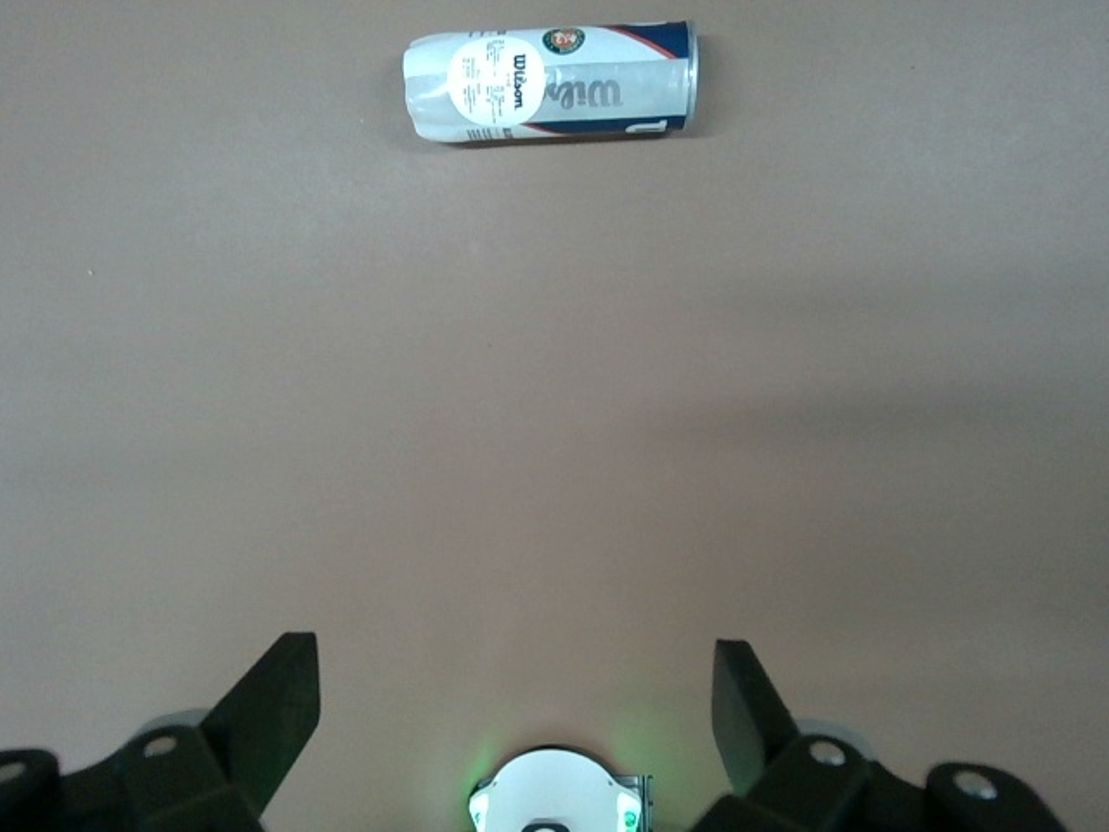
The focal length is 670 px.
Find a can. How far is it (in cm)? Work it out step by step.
Pixel: (567, 82)
Opposite edges: (406, 90), (697, 75)
Apparent span = sqrt((697 - 406)^2 + (90 - 75)^2) = 291 px
Real span: about 20.9 cm
Depth = focal length * real span / apparent span = 670 * 20.9 / 291 = 48.1 cm
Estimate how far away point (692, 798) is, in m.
0.74
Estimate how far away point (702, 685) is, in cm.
69.7
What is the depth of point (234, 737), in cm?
12.9
